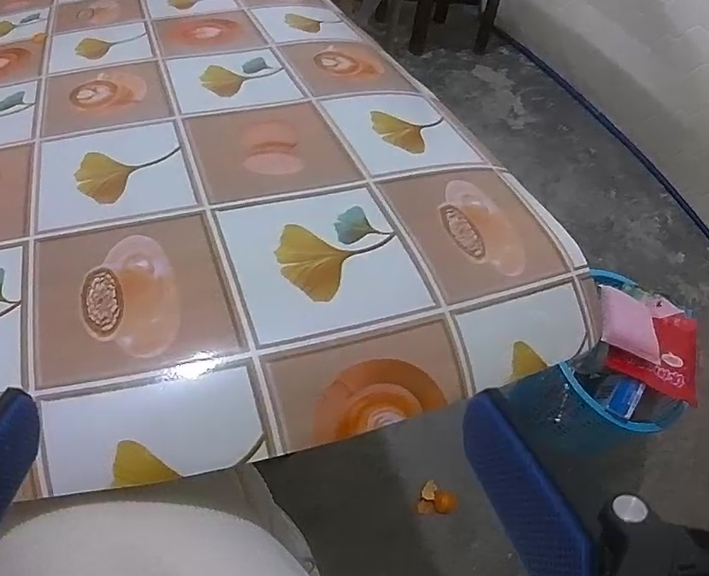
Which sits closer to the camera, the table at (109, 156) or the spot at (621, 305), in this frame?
Closer: the table at (109, 156)
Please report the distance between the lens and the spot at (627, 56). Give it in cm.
130.1 cm from the camera.
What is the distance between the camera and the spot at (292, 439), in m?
I'd say 0.214 m.
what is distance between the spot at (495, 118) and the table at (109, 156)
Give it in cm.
About 122.9 cm.
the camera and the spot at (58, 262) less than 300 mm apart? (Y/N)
Y
